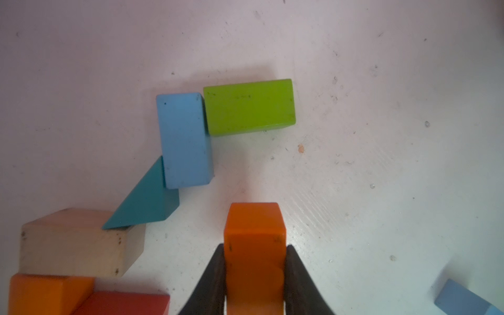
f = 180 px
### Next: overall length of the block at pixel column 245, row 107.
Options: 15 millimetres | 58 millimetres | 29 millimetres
58 millimetres

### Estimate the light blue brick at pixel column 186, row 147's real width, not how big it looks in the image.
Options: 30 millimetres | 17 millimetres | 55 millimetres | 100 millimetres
30 millimetres

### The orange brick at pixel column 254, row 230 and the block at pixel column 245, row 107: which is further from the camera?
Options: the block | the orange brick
the block

